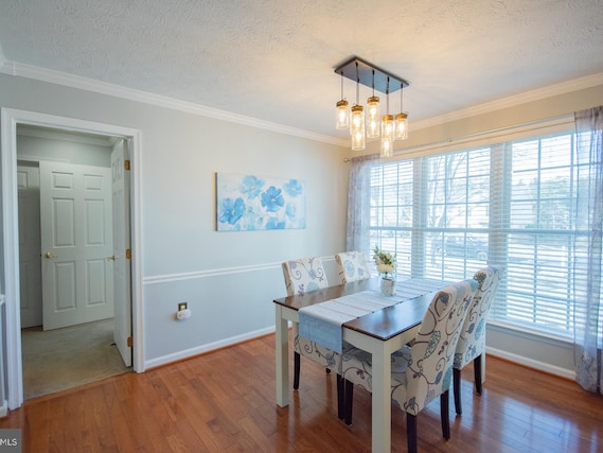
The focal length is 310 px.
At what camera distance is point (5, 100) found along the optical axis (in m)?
2.03

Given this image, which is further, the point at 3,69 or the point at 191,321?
the point at 191,321

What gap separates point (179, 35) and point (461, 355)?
8.75 ft

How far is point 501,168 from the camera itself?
299cm

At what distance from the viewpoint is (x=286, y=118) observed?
3316mm

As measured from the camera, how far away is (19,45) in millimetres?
1833

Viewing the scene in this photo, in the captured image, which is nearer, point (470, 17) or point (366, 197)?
point (470, 17)

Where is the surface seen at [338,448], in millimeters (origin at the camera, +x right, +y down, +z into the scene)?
(214, 1299, 1824)

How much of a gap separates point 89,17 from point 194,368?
2.67 m

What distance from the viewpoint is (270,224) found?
3506 mm

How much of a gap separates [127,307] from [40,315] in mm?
1956

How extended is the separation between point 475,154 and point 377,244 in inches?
57.8

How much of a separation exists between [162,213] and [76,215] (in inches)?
73.5

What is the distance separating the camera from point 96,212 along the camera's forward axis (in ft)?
12.8

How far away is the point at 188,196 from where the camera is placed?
114 inches

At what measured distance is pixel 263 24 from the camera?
1715 mm

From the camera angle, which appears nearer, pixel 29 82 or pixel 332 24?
pixel 332 24

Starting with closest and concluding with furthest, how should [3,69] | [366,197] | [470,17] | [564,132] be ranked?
[470,17], [3,69], [564,132], [366,197]

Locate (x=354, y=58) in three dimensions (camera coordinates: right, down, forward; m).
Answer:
(0.35, -1.12, 2.08)

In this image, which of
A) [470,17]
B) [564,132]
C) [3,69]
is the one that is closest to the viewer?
[470,17]

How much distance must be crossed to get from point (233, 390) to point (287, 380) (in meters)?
0.51

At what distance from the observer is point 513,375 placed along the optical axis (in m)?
2.71

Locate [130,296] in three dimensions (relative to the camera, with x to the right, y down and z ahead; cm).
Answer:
(-152, 62, 267)
